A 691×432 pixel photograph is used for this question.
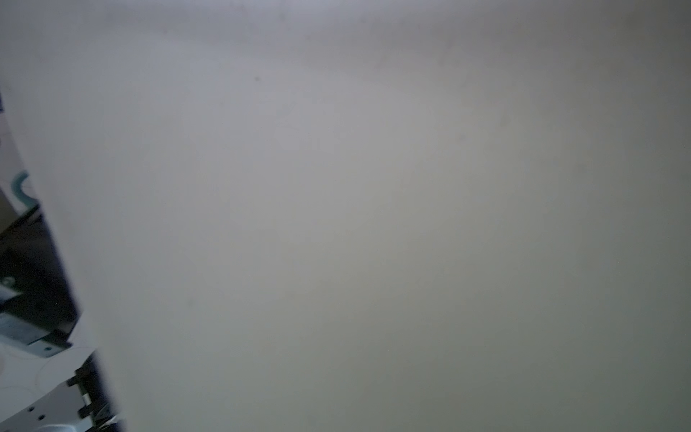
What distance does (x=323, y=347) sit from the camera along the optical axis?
3.98 inches

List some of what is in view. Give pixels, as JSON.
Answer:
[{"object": "bin wall", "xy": [373, 187]}]

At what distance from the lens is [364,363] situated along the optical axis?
0.094 m

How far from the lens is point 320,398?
67 millimetres
